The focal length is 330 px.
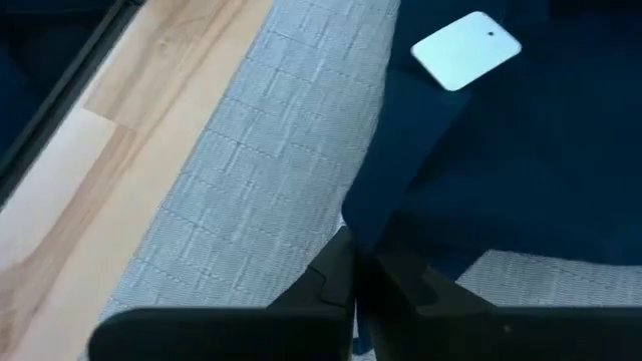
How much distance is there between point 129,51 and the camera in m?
0.222

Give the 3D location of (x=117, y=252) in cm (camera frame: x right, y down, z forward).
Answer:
(-12.0, 4.1, 18.8)

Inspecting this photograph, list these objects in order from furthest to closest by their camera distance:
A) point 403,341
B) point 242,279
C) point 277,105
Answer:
1. point 277,105
2. point 242,279
3. point 403,341

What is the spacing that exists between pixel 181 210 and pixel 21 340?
4.31 inches

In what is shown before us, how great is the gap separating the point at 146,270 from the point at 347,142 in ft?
0.456

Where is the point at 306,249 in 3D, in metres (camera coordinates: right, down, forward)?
(-0.009, 0.038, 0.184)

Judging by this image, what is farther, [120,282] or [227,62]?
[227,62]

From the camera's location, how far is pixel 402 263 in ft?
0.245

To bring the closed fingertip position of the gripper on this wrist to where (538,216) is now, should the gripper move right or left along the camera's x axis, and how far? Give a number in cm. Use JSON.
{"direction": "right", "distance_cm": 10.3}

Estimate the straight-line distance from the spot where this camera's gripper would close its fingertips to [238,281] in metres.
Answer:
0.100

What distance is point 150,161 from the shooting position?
201mm

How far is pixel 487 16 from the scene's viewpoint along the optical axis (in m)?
0.193

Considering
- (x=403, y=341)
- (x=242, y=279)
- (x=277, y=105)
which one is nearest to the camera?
(x=403, y=341)

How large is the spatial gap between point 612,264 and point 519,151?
0.249ft

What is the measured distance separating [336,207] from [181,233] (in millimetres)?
93

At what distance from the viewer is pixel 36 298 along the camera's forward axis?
0.184 metres

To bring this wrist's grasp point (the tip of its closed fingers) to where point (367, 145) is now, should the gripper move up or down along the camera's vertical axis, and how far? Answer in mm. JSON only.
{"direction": "up", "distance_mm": 41}

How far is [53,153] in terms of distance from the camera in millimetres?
205

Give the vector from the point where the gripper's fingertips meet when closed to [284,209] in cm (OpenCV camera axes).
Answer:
(-3.3, -0.3, 8.1)

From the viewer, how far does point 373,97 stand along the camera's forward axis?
8.10 inches

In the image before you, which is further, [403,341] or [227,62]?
[227,62]

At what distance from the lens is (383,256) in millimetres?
79

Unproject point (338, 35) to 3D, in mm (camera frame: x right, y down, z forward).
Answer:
(11, -99, 218)

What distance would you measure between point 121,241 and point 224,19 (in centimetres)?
16.1

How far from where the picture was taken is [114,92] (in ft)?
0.704

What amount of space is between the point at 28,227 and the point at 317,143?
182mm
